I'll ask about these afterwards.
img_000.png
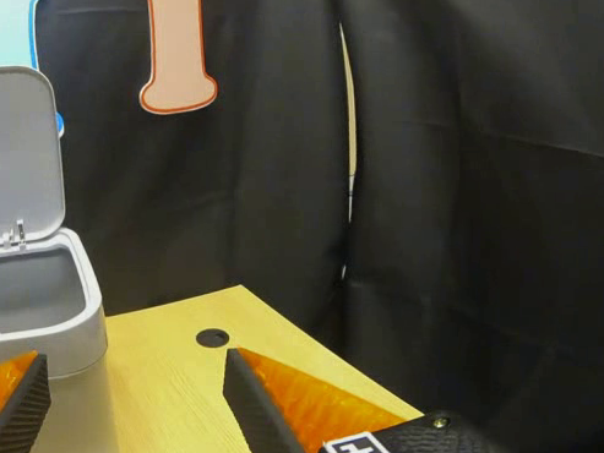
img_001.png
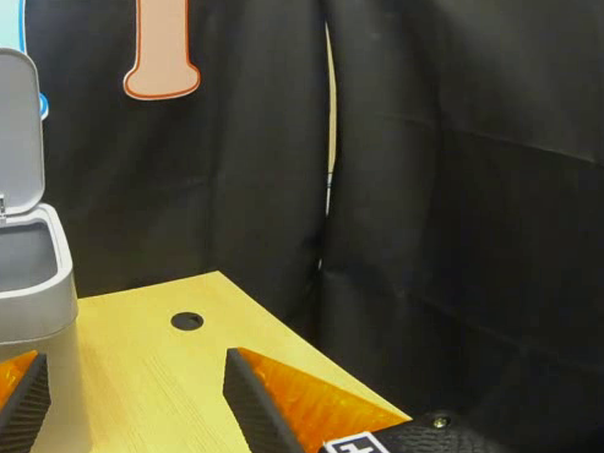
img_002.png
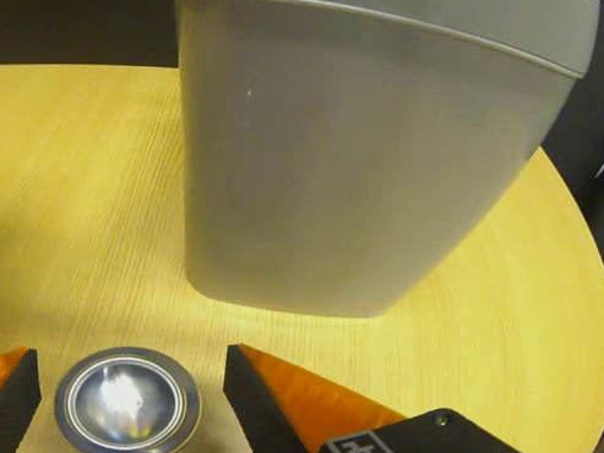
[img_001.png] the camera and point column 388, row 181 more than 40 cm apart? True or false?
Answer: True.
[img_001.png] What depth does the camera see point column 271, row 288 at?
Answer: Approx. 94.7 cm.
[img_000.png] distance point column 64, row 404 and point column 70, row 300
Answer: Approx. 17.3 cm.
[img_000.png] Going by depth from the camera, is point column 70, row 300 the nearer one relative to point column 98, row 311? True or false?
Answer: False.
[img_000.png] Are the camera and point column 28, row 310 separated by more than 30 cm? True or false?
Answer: True.
